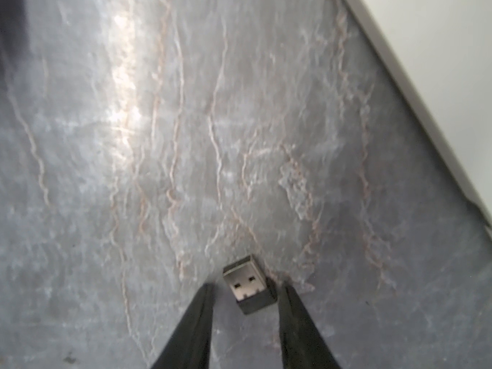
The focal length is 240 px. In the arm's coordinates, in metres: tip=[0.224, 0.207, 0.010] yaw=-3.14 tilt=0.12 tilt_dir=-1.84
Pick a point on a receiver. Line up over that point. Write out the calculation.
Receiver: pixel (249, 290)
Where the gripper would land: (244, 302)
Offset right in the image ≈ 0.002 m
Offset up in the image ≈ 0.008 m
Image right, in the arm's axes = (cos(yaw), sin(yaw)) = (cos(-3.14), sin(-3.14)) = (-1.000, -0.002)
Image up, in the arm's axes = (-sin(yaw), cos(yaw)) = (0.002, -1.000)
Move = offset right × image right + offset up × image up = 0.002 × (-1.000, -0.002) + 0.008 × (0.002, -1.000) = (-0.002, -0.008) m
Target = tip + move = (0.224, 0.207) + (-0.002, -0.008) = (0.222, 0.199) m
Length of the move = √((-0.002)² + (-0.008)²) = 0.008 m
Already lined up (within 0.02 m)? 0.008 < 0.02, so yes
